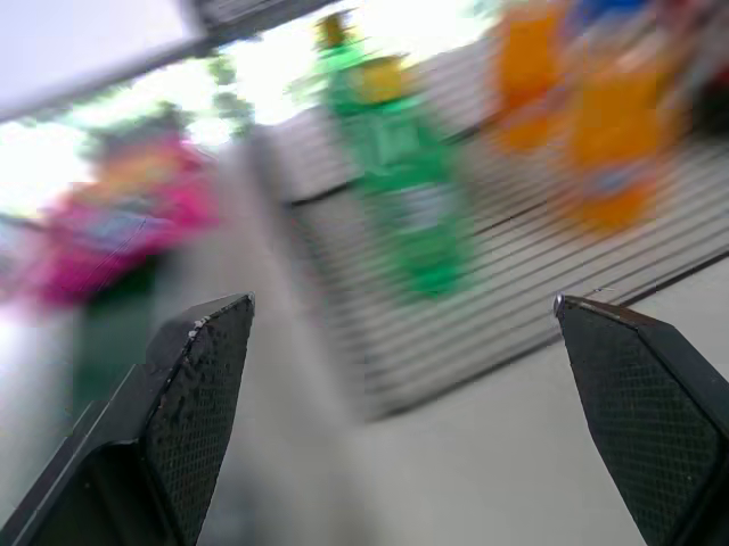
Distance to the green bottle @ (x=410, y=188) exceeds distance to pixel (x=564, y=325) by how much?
18.1 cm.

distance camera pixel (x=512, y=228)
33.5 cm.

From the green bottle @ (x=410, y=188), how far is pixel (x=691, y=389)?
23.0 cm.

